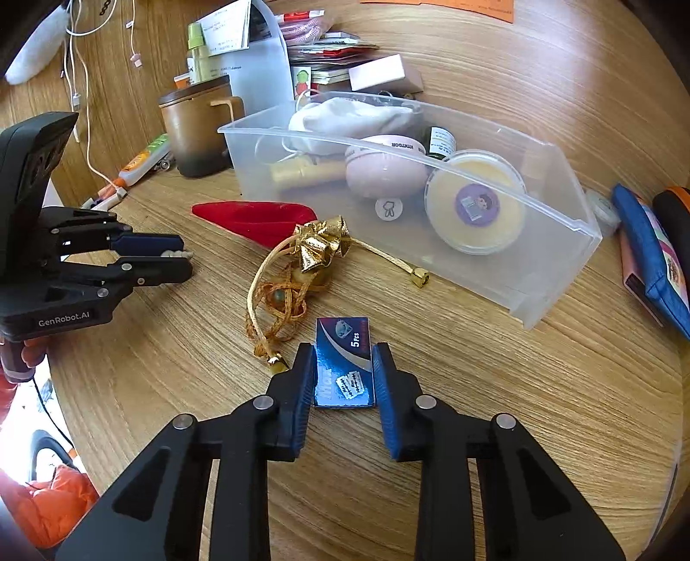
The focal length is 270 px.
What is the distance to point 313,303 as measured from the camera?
0.499 feet

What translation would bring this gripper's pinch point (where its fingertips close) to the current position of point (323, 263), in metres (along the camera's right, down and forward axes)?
(-0.011, -0.049, 0.016)

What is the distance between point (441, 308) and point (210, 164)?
282mm

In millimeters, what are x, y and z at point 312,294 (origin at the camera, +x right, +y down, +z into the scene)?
(-17, 5, 156)

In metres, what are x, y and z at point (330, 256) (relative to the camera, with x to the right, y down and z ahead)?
(-0.006, -0.017, 0.149)

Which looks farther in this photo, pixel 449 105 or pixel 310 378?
pixel 449 105

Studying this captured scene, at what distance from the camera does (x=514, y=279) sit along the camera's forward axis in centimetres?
12.3

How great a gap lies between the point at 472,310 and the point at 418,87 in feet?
0.96

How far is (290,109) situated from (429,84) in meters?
0.20

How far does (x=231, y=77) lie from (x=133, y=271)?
0.33 m

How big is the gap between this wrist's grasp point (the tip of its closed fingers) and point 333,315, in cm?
2.7

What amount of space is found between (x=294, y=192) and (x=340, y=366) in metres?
0.12

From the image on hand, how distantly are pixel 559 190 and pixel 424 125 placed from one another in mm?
149

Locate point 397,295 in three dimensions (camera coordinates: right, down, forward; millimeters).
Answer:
(33, 5, 154)

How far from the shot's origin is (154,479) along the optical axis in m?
0.04

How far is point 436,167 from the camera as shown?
0.354ft

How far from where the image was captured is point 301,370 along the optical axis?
0.10 metres

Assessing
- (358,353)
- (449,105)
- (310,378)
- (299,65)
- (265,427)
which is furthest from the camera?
(449,105)

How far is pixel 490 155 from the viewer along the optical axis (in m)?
0.12

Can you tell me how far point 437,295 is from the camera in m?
0.15

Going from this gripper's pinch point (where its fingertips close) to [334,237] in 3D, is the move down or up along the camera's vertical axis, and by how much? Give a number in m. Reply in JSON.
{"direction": "up", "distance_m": 0.065}

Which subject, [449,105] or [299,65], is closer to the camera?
[299,65]

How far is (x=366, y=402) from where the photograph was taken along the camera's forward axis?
11.0cm

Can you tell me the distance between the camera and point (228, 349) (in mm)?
132

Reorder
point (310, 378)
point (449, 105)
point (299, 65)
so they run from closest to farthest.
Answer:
point (310, 378) → point (299, 65) → point (449, 105)

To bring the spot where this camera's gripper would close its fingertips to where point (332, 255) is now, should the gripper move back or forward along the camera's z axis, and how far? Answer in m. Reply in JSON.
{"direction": "forward", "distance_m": 0.020}

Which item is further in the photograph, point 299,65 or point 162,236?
point 299,65
